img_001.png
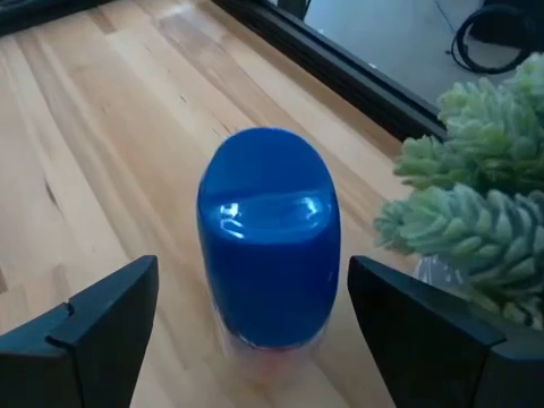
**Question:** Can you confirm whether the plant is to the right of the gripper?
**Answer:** Yes.

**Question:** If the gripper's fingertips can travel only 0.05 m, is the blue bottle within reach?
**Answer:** Yes.

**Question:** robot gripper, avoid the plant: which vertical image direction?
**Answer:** Down.

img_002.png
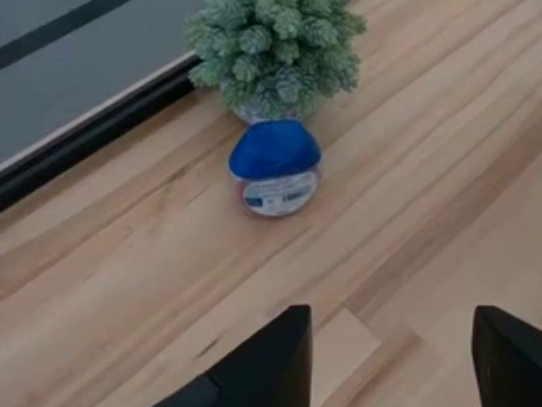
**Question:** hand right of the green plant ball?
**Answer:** Yes.

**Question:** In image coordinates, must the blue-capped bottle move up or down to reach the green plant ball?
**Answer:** Up.

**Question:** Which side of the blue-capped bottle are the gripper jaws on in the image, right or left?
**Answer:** Right.

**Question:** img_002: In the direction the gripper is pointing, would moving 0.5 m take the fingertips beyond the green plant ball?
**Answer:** Yes.

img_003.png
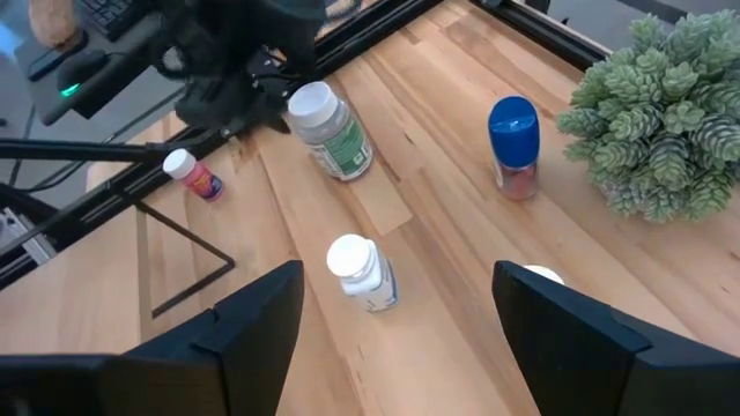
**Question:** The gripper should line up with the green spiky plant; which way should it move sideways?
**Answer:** Right.

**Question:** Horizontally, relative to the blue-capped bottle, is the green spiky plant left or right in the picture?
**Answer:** Right.

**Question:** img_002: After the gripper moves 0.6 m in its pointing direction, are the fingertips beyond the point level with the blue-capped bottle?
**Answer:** Yes.

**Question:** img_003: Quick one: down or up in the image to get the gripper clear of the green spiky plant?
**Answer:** Down.

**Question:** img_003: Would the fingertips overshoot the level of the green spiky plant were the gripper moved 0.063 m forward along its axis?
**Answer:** No.

